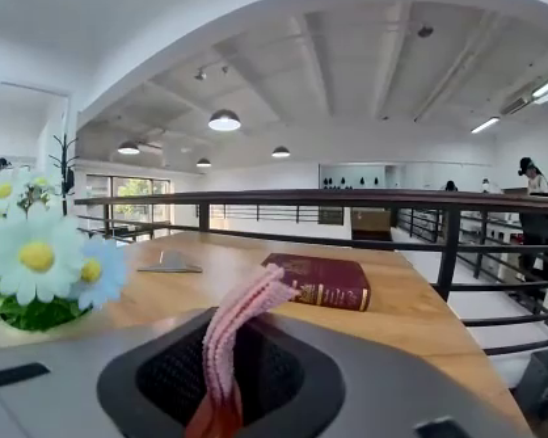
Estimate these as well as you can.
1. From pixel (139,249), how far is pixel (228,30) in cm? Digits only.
141.5
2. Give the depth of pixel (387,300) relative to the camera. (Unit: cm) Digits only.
37.0
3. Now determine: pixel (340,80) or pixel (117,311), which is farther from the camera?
pixel (340,80)
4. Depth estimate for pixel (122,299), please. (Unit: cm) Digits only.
29.1
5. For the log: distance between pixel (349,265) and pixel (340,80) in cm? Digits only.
458.4
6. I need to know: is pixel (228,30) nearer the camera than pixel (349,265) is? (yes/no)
no
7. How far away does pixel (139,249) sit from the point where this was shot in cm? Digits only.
60.0
